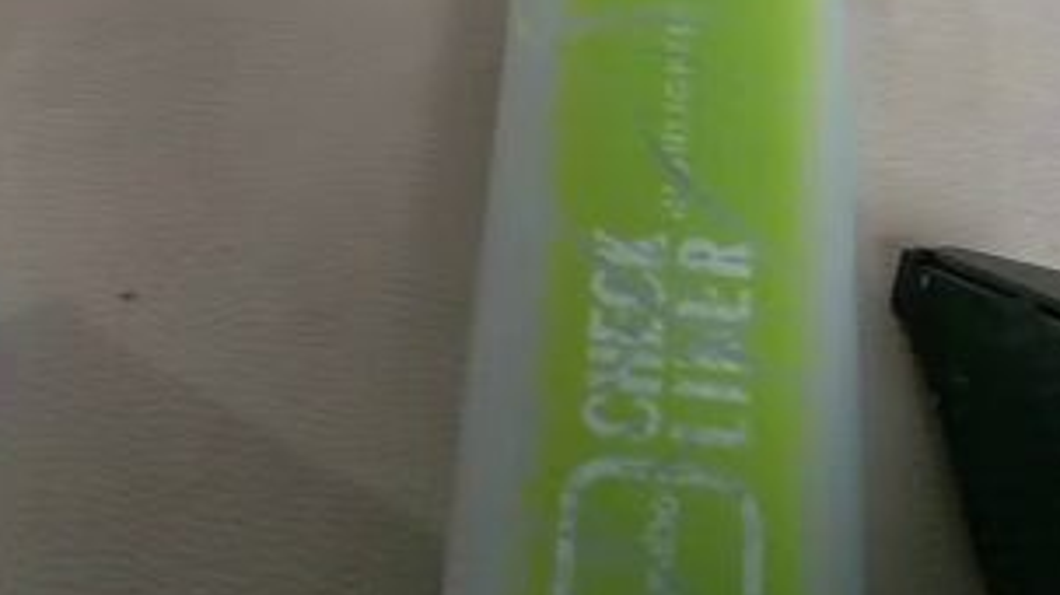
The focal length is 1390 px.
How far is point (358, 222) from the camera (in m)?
0.106
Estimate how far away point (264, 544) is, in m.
0.093
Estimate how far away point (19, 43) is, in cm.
11.5
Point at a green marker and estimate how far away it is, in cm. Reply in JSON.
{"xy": [676, 435], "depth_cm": 8.1}
